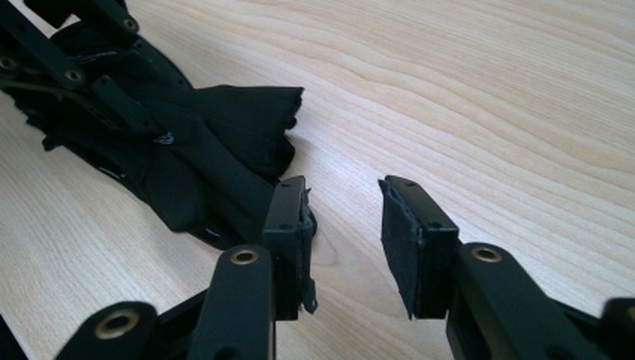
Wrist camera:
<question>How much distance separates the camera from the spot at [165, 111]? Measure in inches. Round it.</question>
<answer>7</answer>
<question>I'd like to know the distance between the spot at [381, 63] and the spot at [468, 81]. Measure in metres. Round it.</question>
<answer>0.06</answer>
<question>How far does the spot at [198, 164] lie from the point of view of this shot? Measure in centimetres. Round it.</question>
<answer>17</answer>
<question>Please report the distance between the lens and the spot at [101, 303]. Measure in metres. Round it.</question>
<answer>0.15</answer>
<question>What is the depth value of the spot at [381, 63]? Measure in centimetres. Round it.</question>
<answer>22</answer>
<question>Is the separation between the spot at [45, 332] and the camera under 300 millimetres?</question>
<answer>Yes</answer>
